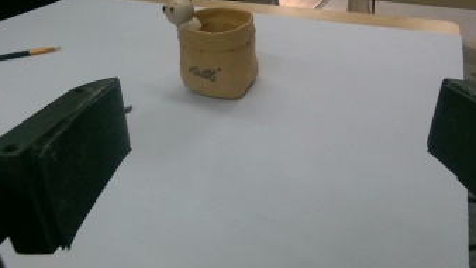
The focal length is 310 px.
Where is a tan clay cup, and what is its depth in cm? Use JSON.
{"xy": [218, 61], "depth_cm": 29.7}
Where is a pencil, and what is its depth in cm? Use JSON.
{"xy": [45, 50], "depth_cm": 46.4}
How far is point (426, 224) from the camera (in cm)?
18.9
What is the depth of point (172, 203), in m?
0.22
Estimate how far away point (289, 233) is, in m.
0.19
